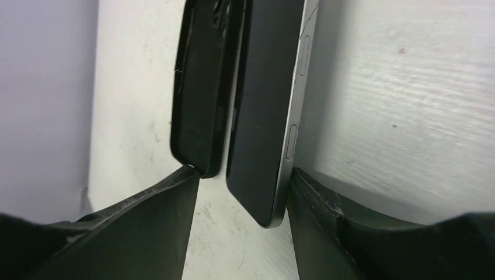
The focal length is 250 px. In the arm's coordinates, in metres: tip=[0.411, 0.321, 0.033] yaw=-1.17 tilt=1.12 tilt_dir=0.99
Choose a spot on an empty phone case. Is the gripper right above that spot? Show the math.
Empty phone case: pixel (201, 87)
Where the gripper would land: (248, 169)
Offset right in the picture ≈ -0.074 m
Offset up in the picture ≈ 0.061 m
Picture right, in the arm's axes = (cos(yaw), sin(yaw)) = (cos(-1.17), sin(-1.17)) = (0.390, -0.921)
Picture up, in the arm's axes = (-sin(yaw), cos(yaw)) = (0.921, 0.390)
Move = offset right × picture right + offset up × picture up = -0.074 × (0.390, -0.921) + 0.061 × (0.921, 0.390) = (0.027, 0.092) m
Target = tip + move = (0.411, 0.321) + (0.027, 0.092) = (0.438, 0.413) m
Length of the move = √(0.027² + 0.092²) = 0.096 m
Lined up (within 0.02 m)? 0.096 ≥ 0.02, so no
